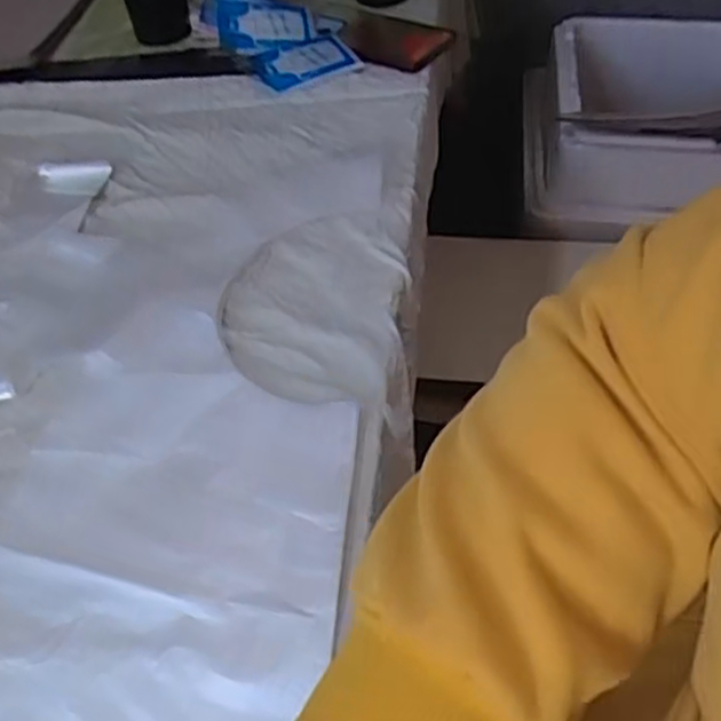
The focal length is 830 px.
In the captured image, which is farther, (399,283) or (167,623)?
(399,283)

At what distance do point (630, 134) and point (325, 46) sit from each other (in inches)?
13.21

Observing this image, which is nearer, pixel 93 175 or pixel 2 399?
pixel 2 399

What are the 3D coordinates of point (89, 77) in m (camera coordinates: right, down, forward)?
(-0.255, -0.267, 0.772)

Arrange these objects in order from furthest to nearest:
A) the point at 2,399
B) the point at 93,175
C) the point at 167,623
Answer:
1. the point at 93,175
2. the point at 2,399
3. the point at 167,623

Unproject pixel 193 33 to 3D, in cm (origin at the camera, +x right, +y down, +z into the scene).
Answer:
(-16.6, -32.6, 81.5)

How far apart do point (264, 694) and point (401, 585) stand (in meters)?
0.126

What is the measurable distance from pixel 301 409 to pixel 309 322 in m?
0.071

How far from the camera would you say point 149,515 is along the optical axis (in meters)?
0.460

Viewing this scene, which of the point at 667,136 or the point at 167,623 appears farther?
the point at 667,136

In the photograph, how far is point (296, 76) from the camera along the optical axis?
735 mm

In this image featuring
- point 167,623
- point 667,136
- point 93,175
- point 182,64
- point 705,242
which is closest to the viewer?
point 705,242

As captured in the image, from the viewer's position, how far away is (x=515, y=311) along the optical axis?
957 millimetres

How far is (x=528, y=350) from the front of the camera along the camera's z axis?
0.328 meters

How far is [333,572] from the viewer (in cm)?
42.0

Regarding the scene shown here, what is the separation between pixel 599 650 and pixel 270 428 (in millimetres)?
246

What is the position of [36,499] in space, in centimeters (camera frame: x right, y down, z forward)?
(-18.6, 8.0, 47.7)

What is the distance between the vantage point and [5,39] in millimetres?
911

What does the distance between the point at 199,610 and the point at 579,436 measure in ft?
0.725

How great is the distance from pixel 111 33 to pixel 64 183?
27.1cm

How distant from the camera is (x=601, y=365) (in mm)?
304

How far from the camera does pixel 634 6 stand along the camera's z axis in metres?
0.993

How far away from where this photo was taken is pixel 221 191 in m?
0.652
